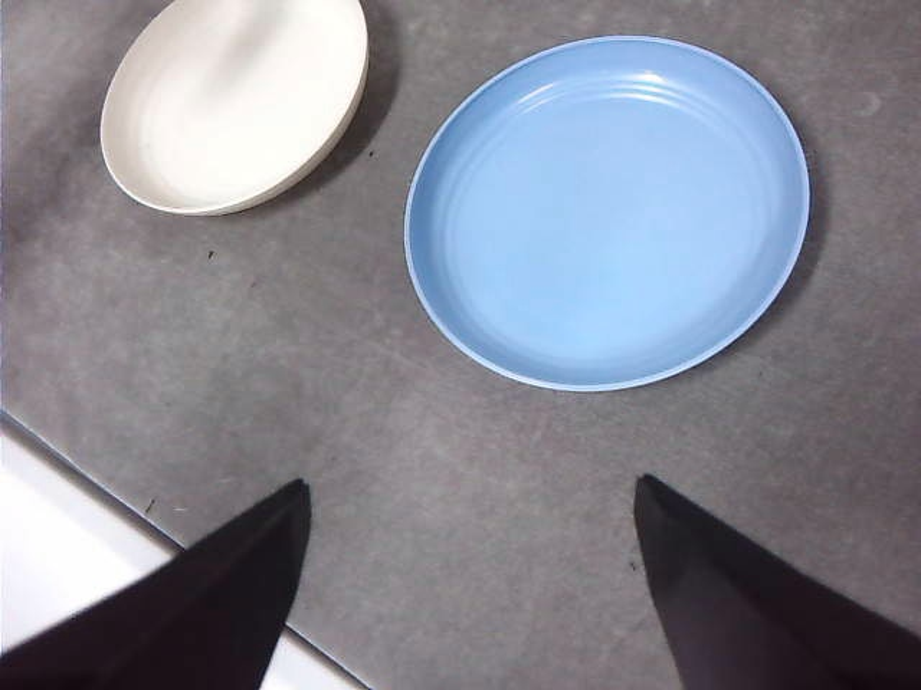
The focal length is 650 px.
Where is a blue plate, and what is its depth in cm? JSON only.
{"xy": [608, 207], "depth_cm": 34.8}
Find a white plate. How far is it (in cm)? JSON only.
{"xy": [238, 97], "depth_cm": 44.2}
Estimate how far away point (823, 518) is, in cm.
27.6
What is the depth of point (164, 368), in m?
0.40
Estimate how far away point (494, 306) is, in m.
0.34
